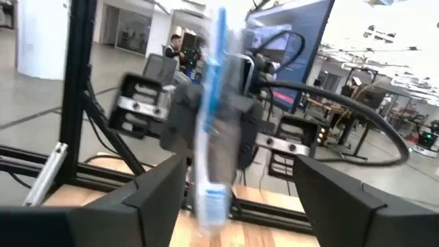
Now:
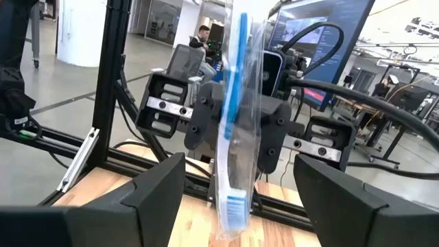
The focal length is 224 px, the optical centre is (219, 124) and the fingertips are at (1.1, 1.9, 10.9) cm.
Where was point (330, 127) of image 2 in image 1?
[298, 126]
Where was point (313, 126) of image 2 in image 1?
[283, 125]
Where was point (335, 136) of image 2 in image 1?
[303, 133]
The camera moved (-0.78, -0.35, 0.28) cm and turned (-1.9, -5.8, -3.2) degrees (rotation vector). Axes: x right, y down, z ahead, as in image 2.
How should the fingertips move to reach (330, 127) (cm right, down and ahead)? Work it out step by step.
Same point in image 1: (298, 126)
Lens distortion: small
With the camera's turn undone = (298, 126) rotated by (1.9, 5.8, 3.2) degrees = (324, 124)
Parallax in x = 324 - 330 = -6 px, too small to triangulate
Depth ≈ 19.2 cm
Right of the camera = (x - centre x) × depth / focal length = (330 - 219) × 19.2 / 224 = 9.5 cm
Down from the camera = (y - centre y) × depth / focal length = (127 - 124) × 19.2 / 224 = 0.3 cm
Offset = (right, down, depth) - fingertips = (9.5, 0.3, 19.2) - (1.1, 1.9, 10.9) = (8.4, -1.6, 8.3) cm
Would closing now pinch that exact spot? no
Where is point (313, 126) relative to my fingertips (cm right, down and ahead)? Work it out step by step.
Same point in image 1: (283, 125)
Lens distortion: small
With the camera's turn undone = (283, 125) rotated by (1.9, 5.8, 3.2) degrees = (308, 122)
Parallax in x = 308 - 313 = -5 px, too small to triangulate
Depth ≈ 19.4 cm
Right of the camera = (x - centre x) × depth / focal length = (313 - 219) × 19.4 / 224 = 8.1 cm
Down from the camera = (y - centre y) × depth / focal length = (126 - 124) × 19.4 / 224 = 0.2 cm
Offset = (right, down, depth) - fingertips = (8.1, 0.2, 19.4) - (1.1, 1.9, 10.9) = (7.0, -1.7, 8.5) cm
Would closing now pinch that exact spot? no
